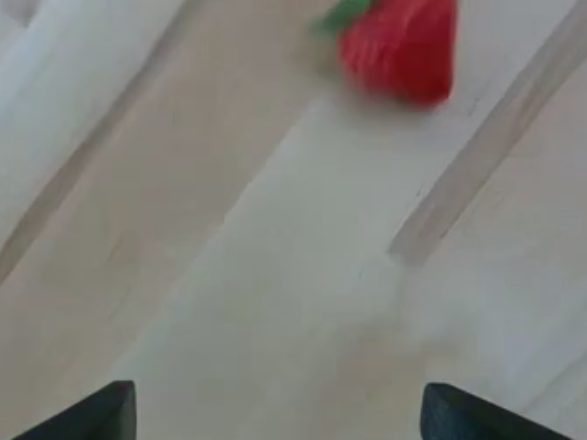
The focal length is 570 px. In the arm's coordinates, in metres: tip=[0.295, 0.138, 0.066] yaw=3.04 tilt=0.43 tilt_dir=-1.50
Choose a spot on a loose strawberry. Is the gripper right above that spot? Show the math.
Loose strawberry: pixel (403, 37)
Where the gripper would land: (280, 385)
Offset right in the picture ~ 0.033 m
Offset up in the picture ~ 0.090 m
Picture right, in the arm's axes = (cos(yaw), sin(yaw)) = (cos(3.04), sin(3.04)) = (-0.995, 0.101)
Picture up, in the arm's axes = (-sin(yaw), cos(yaw)) = (-0.101, -0.995)
Move = offset right * picture right + offset up * picture up = 0.033 * (-0.995, 0.101) + 0.090 * (-0.101, -0.995) = (-0.042, -0.086) m
Target = tip + move = (0.295, 0.138) + (-0.042, -0.086) = (0.253, 0.052) m
Distance to move = sqrt((-0.042)**2 + (-0.086)**2) = 0.096 m
Lined up (within 0.02 m)? 0.096 >= 0.02, so no
